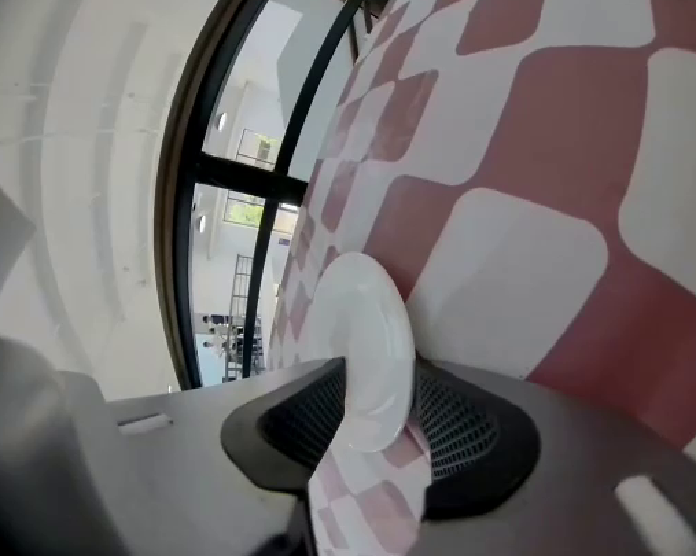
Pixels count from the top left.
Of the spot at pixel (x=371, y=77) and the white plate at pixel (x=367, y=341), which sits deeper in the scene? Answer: the spot at pixel (x=371, y=77)
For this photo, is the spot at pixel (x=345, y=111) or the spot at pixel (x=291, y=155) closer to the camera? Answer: the spot at pixel (x=345, y=111)
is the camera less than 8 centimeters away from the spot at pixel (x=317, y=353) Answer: no
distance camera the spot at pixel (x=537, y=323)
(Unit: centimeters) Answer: 5.8 centimeters
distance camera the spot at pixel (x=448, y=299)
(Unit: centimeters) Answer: 9.6 centimeters
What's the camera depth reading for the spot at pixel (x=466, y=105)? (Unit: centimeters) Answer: 8.4 centimeters
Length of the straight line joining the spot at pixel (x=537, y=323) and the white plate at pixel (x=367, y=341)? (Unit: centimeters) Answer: 9.3 centimeters
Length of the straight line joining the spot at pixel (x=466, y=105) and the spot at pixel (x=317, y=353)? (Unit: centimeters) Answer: 21.3 centimeters
